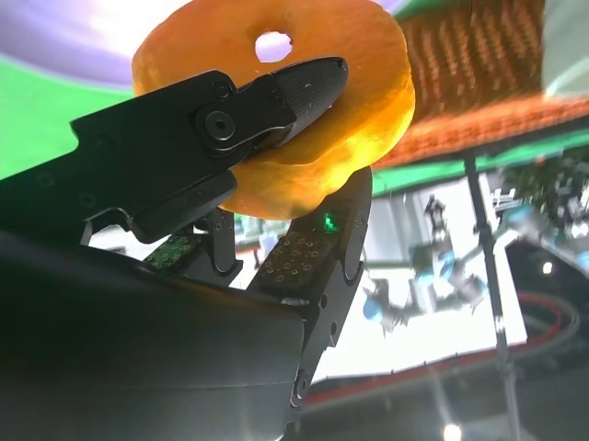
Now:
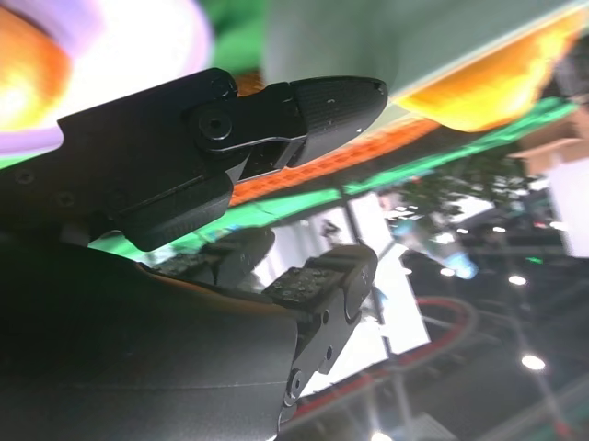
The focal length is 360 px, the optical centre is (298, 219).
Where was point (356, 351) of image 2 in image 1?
[444, 338]
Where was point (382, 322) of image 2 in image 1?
[498, 315]
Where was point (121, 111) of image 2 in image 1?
on the gripper
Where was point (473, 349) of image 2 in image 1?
[574, 357]
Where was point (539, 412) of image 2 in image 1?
out of view
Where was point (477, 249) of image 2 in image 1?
out of view
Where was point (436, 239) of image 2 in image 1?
[567, 230]
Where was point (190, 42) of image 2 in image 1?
out of view
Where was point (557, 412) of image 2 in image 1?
out of view
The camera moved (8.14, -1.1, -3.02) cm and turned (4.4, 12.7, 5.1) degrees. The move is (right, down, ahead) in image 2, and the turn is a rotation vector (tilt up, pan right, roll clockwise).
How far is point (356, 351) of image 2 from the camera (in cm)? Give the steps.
Same point in image 1: (444, 338)
Lens distortion: small
Without the rotation = (444, 338) rotated by (-4.4, -12.7, -5.1) degrees = (371, 351)
Shift in x = 371 - 356 = 15 px
Pixels from centre = 371 - 298 = 73 px
Depth = (focal length * move right - pixels from centre * move ahead) / shift = (360 * 8.14 - 73 * (-3.02)) / 15 = (2930.4 - (-220.46)) / 15 = 3150.86 / 15 = 210.1 cm
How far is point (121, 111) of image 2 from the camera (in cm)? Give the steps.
Same point in image 1: it moves with the camera, so can't triangulate
Estimated depth ≈ 7.2 cm
